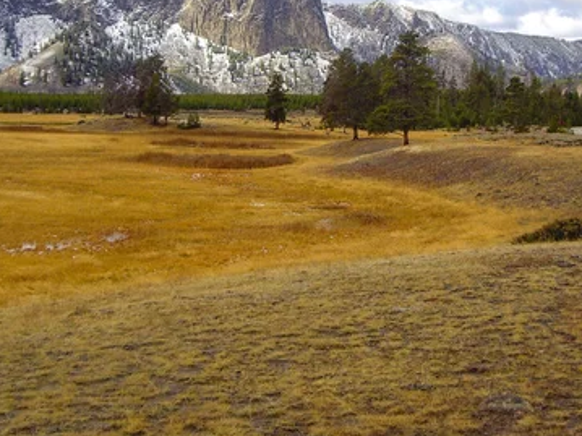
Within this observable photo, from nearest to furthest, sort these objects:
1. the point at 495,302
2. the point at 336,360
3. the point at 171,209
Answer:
the point at 336,360 → the point at 495,302 → the point at 171,209

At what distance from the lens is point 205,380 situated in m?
12.2

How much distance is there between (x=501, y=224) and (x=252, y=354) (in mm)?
24352

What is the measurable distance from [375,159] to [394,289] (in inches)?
1776

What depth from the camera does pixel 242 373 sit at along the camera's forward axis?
1243cm

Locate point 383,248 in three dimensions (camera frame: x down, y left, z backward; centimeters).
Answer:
(142, -429, -2977)

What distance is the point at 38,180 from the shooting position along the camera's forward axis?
164ft

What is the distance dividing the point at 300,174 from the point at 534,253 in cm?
4010

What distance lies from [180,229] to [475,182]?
22885mm

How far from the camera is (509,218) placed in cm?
3622

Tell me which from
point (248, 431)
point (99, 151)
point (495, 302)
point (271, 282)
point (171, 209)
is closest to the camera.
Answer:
point (248, 431)

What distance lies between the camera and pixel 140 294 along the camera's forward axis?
21081 millimetres

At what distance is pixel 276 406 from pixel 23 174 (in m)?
48.7

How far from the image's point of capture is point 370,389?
11303 millimetres

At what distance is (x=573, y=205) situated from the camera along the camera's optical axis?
36.5 meters

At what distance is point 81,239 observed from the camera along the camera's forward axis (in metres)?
32.3

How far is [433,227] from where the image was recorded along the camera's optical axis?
35.3 m

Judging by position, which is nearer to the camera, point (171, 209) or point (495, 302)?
point (495, 302)

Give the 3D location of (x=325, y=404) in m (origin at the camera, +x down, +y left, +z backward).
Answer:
(3.14, -0.57, -10.85)

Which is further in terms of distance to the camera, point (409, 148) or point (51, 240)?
point (409, 148)

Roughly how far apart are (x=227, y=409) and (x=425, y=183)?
4177 cm

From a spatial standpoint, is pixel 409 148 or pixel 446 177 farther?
pixel 409 148

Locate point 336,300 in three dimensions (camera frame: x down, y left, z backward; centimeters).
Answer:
(223, -122, -1725)
